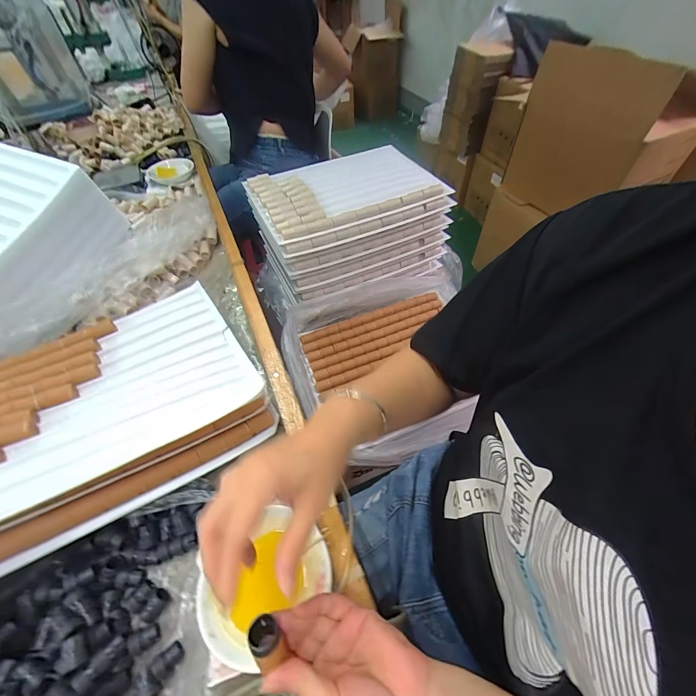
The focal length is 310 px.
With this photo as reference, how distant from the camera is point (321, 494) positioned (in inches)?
8.90

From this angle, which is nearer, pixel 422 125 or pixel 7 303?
pixel 7 303

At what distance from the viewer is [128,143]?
985 millimetres

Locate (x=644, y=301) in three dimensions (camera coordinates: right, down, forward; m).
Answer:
(0.155, -0.024, 0.160)

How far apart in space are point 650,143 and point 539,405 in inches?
48.04

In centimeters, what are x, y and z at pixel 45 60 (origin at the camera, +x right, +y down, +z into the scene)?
(-65.1, -62.0, 66.1)

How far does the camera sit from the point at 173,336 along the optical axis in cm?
49.0

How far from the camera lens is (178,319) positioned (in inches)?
20.23

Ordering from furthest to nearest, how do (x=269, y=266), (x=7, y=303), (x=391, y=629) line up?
(x=269, y=266) → (x=7, y=303) → (x=391, y=629)

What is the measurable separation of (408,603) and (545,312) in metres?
0.378

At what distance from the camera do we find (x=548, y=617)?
0.717ft

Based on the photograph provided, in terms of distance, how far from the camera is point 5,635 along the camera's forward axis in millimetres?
280

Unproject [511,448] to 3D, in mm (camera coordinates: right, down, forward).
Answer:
(124, 76, 233)

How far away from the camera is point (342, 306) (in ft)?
2.691

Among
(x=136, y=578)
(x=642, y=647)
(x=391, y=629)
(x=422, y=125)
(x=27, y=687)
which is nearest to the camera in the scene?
(x=642, y=647)

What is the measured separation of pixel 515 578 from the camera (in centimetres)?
26.0

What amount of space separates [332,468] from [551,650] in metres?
0.199

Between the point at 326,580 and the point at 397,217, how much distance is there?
69.5cm

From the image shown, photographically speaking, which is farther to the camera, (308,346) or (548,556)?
(308,346)

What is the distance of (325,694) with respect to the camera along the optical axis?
0.206 metres

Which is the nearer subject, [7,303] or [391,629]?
[391,629]

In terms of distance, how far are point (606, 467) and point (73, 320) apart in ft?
2.288

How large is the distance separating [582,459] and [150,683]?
1.367 feet
